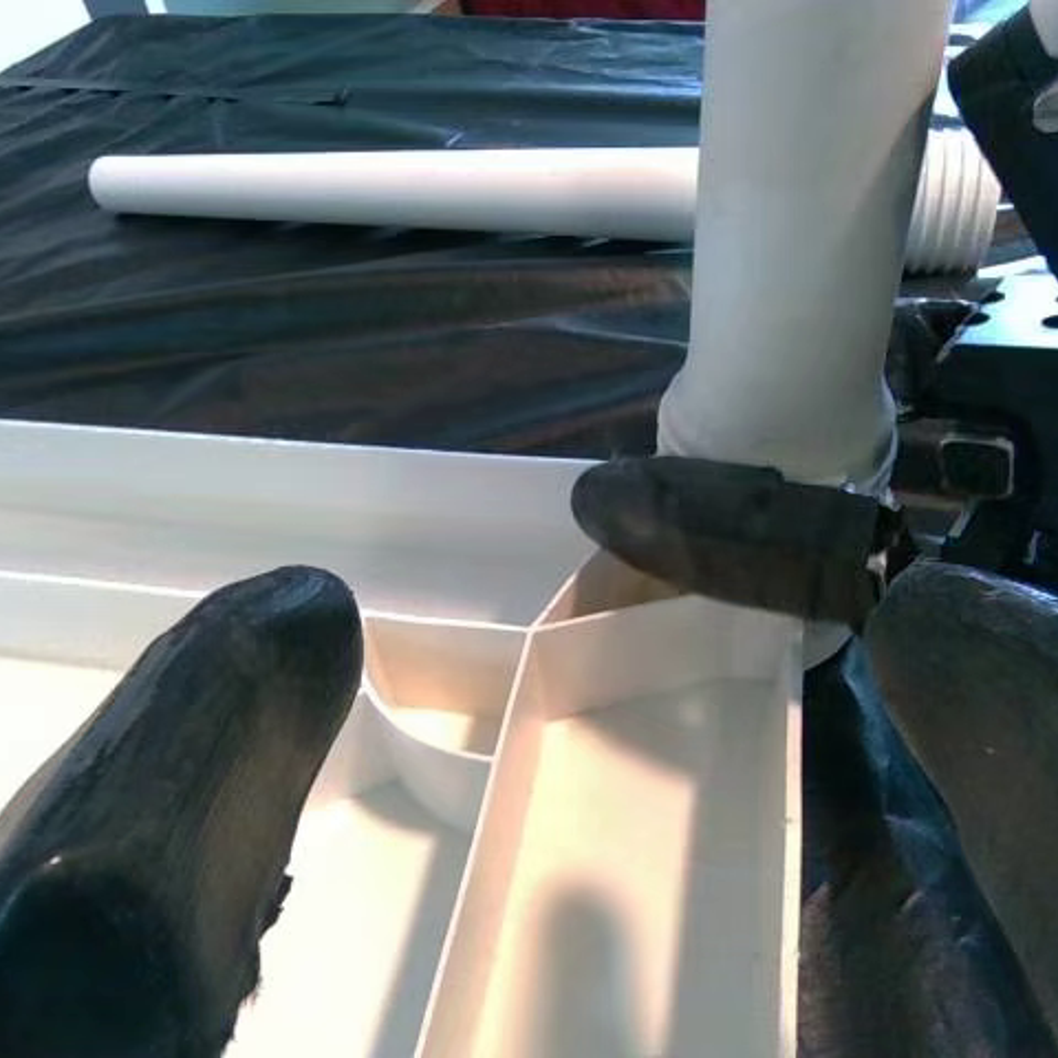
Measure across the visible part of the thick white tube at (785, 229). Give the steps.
Actual size ≈ 3.6 cm
Endpoints: (698, 218), (903, 244)
Size in pixels = √((903 - 698)² + (244 - 218)²) = 207 px
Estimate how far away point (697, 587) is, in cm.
18.4
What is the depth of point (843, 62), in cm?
13.5
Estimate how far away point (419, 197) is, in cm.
40.0
